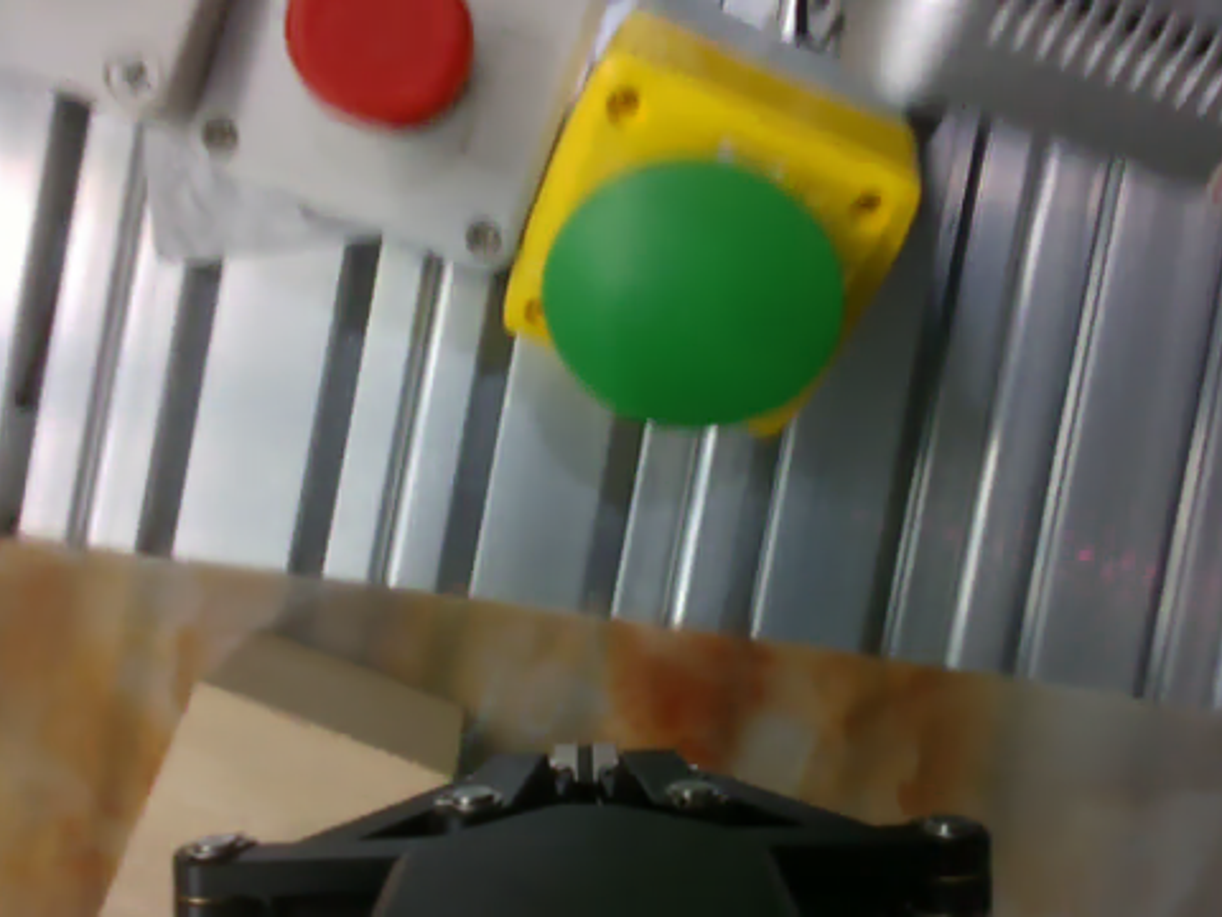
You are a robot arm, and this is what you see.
(1) What does the green button at (693, 284) measure across?
Solution: approx. 58 millimeters
(2) Which is the closer of the two, the wooden block at (309, 742) or the green button at (693, 284)?
Solution: the green button
